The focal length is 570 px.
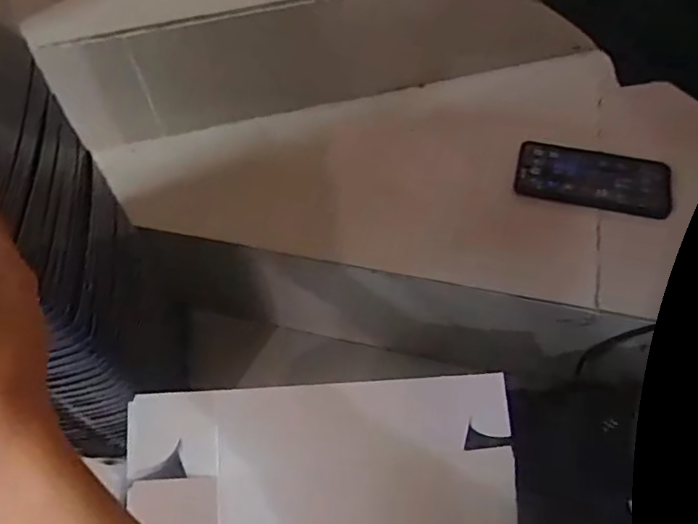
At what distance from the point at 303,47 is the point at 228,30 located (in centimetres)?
9.2

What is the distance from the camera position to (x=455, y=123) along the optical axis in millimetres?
712

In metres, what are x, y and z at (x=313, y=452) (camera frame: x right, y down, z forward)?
(-0.026, 0.140, 0.421)

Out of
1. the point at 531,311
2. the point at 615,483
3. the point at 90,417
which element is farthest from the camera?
the point at 531,311

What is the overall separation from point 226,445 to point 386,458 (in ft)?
0.394

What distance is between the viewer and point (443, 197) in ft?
2.226

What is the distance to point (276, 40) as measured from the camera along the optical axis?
0.659m

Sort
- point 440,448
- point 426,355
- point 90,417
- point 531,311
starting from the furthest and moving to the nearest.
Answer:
point 426,355 → point 531,311 → point 90,417 → point 440,448

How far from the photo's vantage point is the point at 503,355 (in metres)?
0.658

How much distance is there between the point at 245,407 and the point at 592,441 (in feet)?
0.829

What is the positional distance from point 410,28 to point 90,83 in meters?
0.372

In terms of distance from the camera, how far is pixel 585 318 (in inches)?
21.93

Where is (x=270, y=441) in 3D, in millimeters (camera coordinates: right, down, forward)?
(-57, 130, 414)

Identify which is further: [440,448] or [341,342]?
[341,342]

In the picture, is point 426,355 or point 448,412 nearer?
point 448,412

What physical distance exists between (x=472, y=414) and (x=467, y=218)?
0.893ft

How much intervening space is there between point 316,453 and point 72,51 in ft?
1.593

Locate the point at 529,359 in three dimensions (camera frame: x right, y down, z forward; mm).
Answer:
(206, 111, 651)

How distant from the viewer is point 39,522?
0.241 metres

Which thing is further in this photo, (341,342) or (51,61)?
(341,342)

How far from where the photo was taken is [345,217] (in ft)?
2.169

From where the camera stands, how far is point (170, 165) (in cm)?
68.0

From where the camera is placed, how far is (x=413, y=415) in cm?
44.6
